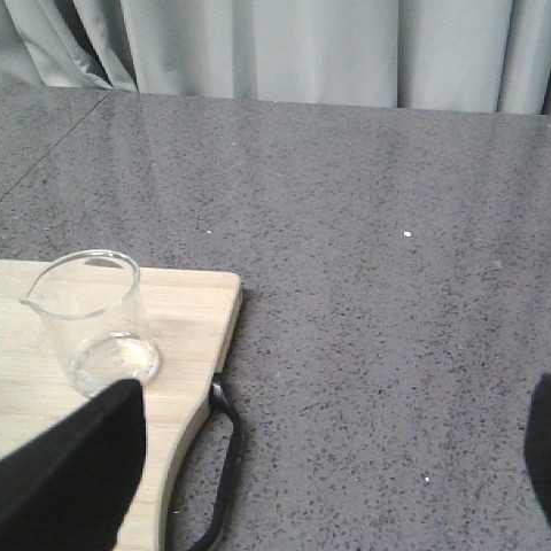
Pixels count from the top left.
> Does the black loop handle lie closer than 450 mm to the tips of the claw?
Yes
